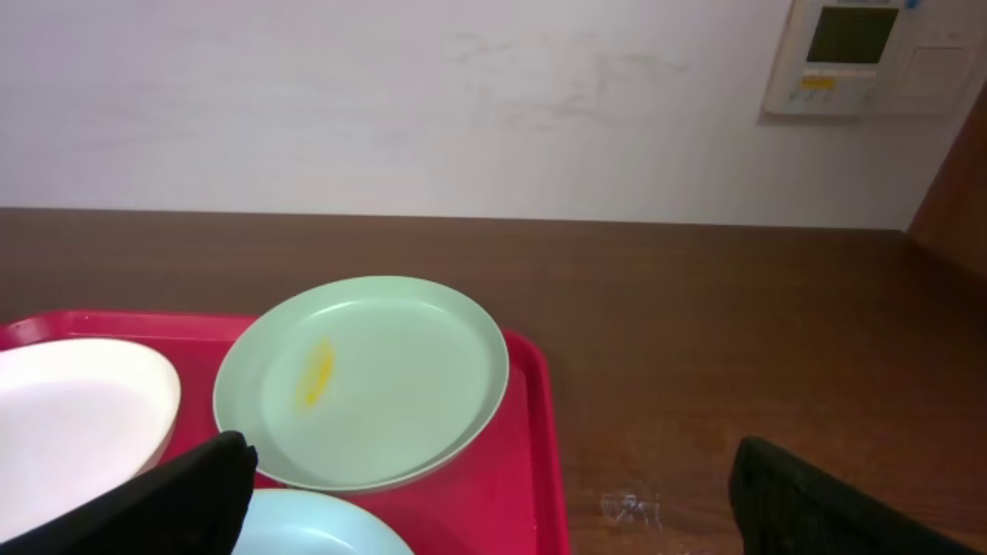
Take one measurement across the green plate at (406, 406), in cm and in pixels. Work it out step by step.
Real span ≈ 18.5 cm
Edge pixels: (214, 414), (506, 355)
Apparent span = sqrt((506 - 214)^2 + (414 - 355)^2) = 298 px
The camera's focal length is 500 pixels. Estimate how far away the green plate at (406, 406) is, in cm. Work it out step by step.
Distance from the camera = focal length * real span / apparent span = 500 * 18.5 / 298 = 31.0 cm
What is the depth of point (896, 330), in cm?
43.8
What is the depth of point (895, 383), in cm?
37.6
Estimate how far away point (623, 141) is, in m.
0.58
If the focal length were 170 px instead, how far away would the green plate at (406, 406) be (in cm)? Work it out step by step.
Distance from the camera = focal length * real span / apparent span = 170 * 18.5 / 298 = 10.6 cm
